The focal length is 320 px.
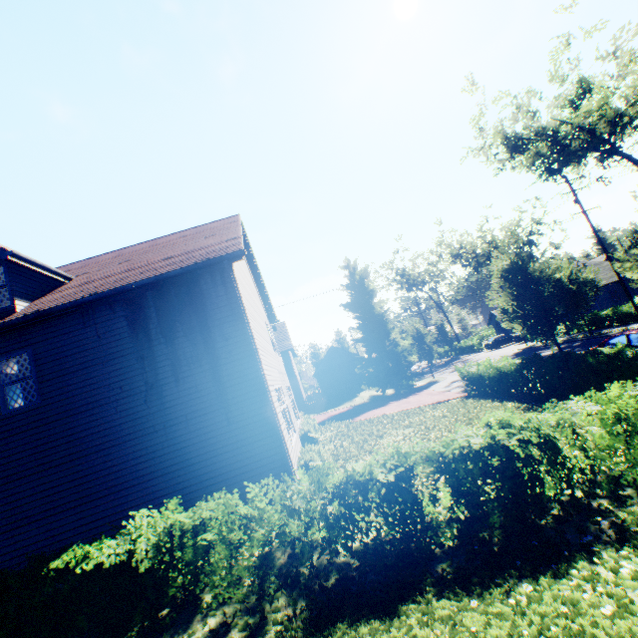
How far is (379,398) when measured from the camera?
102 feet

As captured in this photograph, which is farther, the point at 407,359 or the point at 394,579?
the point at 407,359

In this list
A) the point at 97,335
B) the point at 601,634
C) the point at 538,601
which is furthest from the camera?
the point at 97,335

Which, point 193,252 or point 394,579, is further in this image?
point 193,252

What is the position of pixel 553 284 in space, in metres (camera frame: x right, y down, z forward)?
(11.44, -1.68, 15.54)

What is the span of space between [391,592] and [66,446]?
9.07 metres

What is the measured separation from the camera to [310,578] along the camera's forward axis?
4887 millimetres

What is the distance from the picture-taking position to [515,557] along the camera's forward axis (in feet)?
14.3

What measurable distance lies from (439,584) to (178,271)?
29.7ft

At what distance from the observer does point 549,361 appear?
1266 centimetres

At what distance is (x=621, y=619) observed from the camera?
305 centimetres

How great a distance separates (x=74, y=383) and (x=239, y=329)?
484cm

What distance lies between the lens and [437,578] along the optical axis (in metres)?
4.23

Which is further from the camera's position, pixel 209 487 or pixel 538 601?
pixel 209 487

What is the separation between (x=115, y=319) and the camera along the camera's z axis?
9414 millimetres

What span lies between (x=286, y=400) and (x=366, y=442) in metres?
3.76

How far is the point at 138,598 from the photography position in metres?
4.66

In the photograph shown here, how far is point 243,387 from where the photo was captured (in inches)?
360

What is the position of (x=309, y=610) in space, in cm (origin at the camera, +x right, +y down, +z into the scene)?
(-13, 390, 426)

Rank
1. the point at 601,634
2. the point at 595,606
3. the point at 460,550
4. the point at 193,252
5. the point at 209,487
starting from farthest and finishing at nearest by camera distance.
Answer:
the point at 193,252 > the point at 209,487 > the point at 460,550 > the point at 595,606 > the point at 601,634

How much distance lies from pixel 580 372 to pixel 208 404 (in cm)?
1273

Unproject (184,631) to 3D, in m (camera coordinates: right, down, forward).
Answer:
(-1.85, 4.31, 4.39)

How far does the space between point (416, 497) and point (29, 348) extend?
1088 centimetres
